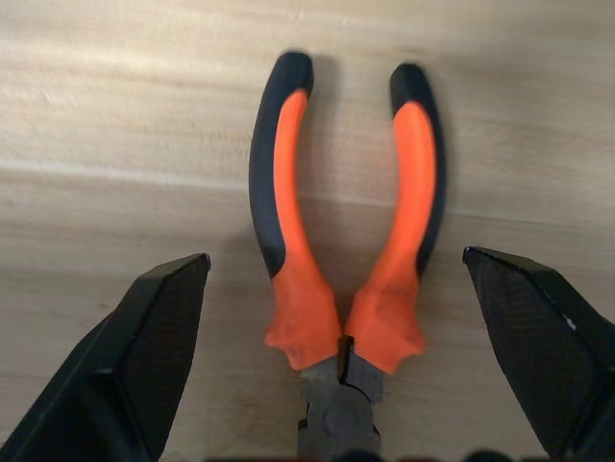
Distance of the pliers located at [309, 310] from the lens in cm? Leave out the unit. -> 9.9
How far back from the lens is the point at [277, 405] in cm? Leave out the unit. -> 10.7
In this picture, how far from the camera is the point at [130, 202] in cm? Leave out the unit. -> 11.7
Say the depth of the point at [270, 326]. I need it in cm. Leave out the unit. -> 10.0
